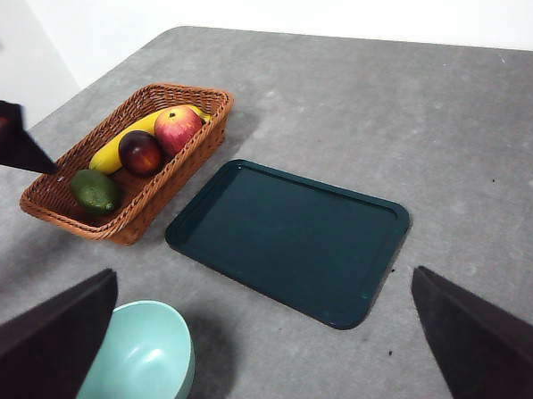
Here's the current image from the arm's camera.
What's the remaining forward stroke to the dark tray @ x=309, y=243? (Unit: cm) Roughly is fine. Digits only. 30
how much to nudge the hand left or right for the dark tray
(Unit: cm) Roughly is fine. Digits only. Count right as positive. 5
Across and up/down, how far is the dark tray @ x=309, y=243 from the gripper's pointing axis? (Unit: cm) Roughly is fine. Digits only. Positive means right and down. 5, 16
